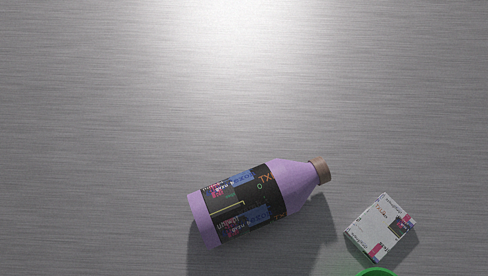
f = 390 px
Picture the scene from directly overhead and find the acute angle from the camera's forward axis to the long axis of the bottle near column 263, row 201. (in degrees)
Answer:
68
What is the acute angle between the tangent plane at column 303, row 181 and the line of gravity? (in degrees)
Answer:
54
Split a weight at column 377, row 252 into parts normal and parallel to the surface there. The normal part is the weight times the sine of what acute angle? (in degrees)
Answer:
90
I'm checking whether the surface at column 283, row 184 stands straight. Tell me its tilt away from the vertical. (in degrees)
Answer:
83
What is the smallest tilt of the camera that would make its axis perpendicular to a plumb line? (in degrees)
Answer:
70
